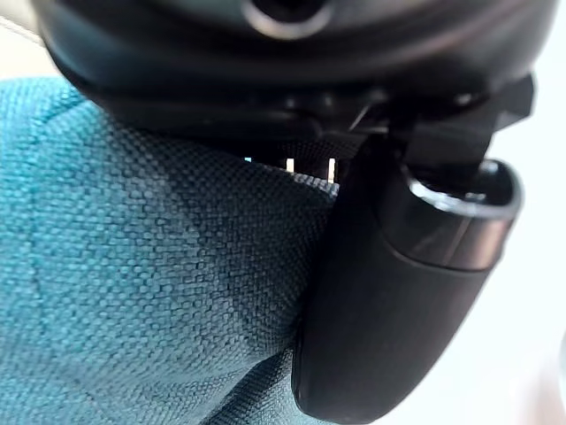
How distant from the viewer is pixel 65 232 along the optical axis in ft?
0.173

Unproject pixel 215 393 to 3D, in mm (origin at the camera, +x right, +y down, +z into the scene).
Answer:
(-21, 44, 70)

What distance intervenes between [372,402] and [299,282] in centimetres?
3.6

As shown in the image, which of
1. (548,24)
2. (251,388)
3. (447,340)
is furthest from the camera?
(251,388)

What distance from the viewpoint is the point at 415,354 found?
61 millimetres

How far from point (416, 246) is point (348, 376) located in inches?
1.45

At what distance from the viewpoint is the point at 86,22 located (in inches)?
1.49

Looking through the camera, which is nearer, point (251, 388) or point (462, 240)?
point (462, 240)

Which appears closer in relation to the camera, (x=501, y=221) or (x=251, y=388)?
(x=501, y=221)

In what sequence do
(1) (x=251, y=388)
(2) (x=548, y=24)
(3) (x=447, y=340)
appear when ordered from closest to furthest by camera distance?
(2) (x=548, y=24)
(3) (x=447, y=340)
(1) (x=251, y=388)

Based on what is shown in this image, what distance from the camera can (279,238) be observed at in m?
0.061

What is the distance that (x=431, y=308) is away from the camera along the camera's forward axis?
0.056m

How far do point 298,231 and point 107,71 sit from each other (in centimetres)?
4.8

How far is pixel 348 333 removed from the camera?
0.061 metres

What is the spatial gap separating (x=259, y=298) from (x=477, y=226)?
0.046 m

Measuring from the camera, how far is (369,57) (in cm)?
4.1

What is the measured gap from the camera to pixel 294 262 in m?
0.063

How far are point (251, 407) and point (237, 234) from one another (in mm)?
61

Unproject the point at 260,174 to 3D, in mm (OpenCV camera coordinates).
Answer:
(-8, -12, 61)

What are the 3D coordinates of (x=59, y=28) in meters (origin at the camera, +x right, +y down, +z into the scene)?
(-0.036, -0.031, 0.039)

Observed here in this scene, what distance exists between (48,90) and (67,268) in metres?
0.039

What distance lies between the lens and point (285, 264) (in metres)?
0.062
